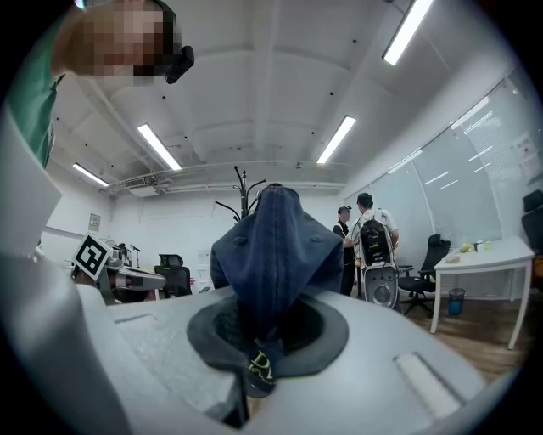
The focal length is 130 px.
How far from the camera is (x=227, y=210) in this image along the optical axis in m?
3.559

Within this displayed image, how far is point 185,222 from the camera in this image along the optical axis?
129.83 inches

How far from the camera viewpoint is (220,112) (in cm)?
216.7

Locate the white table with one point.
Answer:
[484, 260]

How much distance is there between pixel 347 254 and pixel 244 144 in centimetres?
355.1

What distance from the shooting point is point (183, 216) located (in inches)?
131.37

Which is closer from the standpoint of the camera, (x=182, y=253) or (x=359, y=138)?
(x=359, y=138)

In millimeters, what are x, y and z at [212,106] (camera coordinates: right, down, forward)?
(-1203, -2238, 1986)

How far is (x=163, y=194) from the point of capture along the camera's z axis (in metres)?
3.389

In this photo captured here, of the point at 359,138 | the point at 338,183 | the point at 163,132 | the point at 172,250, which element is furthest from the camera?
the point at 338,183

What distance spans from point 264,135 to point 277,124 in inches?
17.65

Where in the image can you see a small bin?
(456, 302)

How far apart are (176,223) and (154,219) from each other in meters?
0.876

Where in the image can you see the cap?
(276, 251)

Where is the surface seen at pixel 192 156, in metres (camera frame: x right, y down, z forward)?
(-2.314, -1.745, 3.174)

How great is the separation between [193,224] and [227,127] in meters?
2.731

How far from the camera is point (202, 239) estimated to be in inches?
127.70

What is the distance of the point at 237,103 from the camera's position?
2.034m

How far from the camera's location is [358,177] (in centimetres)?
312.2

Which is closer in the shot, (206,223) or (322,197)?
(206,223)
